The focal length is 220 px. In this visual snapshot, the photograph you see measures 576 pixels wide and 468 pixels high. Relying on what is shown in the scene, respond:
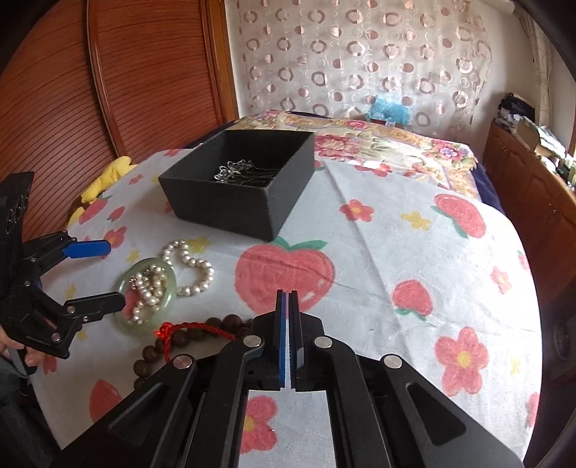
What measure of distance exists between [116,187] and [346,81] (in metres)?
1.941

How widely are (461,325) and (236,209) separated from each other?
20.9cm

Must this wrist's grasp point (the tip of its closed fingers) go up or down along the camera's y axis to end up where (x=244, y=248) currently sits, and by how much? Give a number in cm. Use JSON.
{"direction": "up", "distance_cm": 3.2}

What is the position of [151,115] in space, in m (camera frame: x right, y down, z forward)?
(-0.629, -0.591, 0.757)

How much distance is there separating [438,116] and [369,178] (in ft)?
6.165

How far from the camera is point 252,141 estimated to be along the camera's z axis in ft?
0.869

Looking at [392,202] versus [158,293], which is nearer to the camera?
[158,293]

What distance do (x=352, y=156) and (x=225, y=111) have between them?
89.5 cm

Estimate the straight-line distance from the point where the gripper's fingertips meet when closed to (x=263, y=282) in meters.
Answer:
0.046

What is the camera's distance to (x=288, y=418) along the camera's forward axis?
0.332ft

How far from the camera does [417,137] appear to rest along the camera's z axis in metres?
1.008

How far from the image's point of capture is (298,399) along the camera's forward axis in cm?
10.9

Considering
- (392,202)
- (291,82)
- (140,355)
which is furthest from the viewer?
(291,82)

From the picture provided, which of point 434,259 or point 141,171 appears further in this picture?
point 141,171

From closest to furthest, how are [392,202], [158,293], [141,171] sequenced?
[158,293]
[392,202]
[141,171]

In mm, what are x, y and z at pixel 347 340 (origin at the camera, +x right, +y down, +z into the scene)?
(40, 65, 133)

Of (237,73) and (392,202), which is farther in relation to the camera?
(237,73)

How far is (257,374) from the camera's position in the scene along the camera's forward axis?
2.69 inches

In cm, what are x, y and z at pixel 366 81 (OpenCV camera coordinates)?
(68.0, -138.2, 144.2)

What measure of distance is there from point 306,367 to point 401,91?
82.84 inches

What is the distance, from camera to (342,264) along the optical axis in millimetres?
176

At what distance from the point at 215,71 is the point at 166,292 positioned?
138.3cm

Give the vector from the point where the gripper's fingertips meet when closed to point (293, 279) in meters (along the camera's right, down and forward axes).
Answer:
(0.004, -0.008, 0.041)

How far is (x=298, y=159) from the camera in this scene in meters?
0.201

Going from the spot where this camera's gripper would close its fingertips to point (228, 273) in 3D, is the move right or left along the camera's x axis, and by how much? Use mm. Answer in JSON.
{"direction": "left", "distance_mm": 50}

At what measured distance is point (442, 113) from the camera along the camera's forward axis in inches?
50.79

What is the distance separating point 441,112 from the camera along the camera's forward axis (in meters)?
1.286
